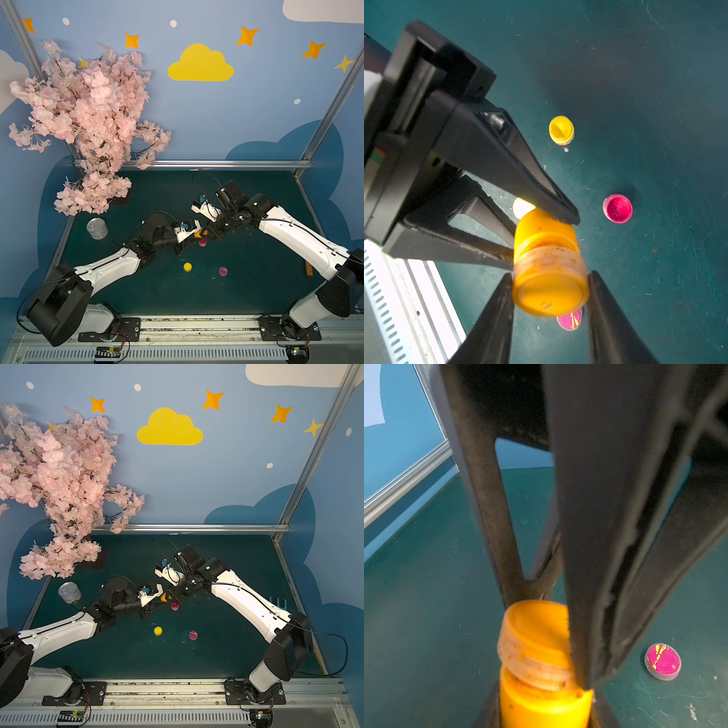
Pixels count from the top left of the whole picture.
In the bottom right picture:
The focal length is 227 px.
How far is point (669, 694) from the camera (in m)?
0.22
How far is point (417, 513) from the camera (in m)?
0.56
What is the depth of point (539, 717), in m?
0.06
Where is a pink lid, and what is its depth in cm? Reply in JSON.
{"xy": [663, 661], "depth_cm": 23.8}
